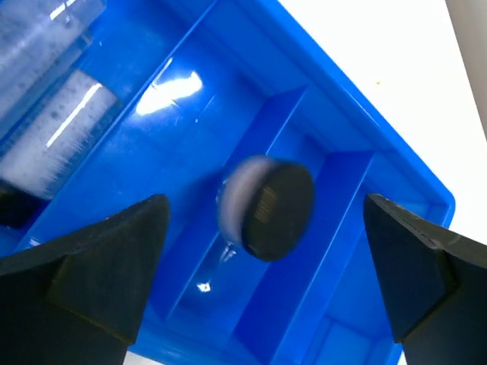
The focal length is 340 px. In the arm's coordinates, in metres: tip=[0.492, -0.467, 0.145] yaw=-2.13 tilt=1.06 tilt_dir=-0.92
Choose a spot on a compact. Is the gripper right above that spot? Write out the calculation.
Compact: pixel (264, 209)
Going straight down, the gripper lands at: (187, 195)
Gap right in the picture: about 0.021 m
Gap up in the picture: about -0.007 m
Picture right, in the arm's axes = (cos(yaw), sin(yaw)) = (cos(-2.13), sin(-2.13)) = (-0.531, -0.848)
Picture up, in the arm's axes = (-sin(yaw), cos(yaw)) = (0.848, -0.531)
Move = gap right * picture right + gap up * picture up = 0.021 * (-0.531, -0.848) + (-0.007) * (0.848, -0.531) = (-0.017, -0.014) m
Goal = tip + move = (0.492, -0.467) + (-0.017, -0.014) = (0.475, -0.481) m
Distance to move = sqrt((-0.017)^2 + (-0.014)^2) = 0.022 m
Lined up (within 0.02 m)? 0.022 >= 0.02, so no
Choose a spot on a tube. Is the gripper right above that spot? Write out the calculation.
Tube: pixel (51, 108)
Going straight down, the gripper lands at: (187, 195)
Gap right in the picture: about -0.085 m
Gap up in the picture: about 0.048 m
Picture right, in the arm's axes = (cos(yaw), sin(yaw)) = (cos(-2.13), sin(-2.13)) = (-0.531, -0.848)
Picture up, in the arm's axes = (-sin(yaw), cos(yaw)) = (0.848, -0.531)
Move = gap right * picture right + gap up * picture up = -0.085 * (-0.531, -0.848) + 0.048 * (0.848, -0.531) = (0.086, 0.047) m
Goal = tip + move = (0.492, -0.467) + (0.086, 0.047) = (0.578, -0.420) m
Distance to move = sqrt(0.086^2 + 0.047^2) = 0.098 m
Lined up (within 0.02 m)? 0.098 >= 0.02, so no
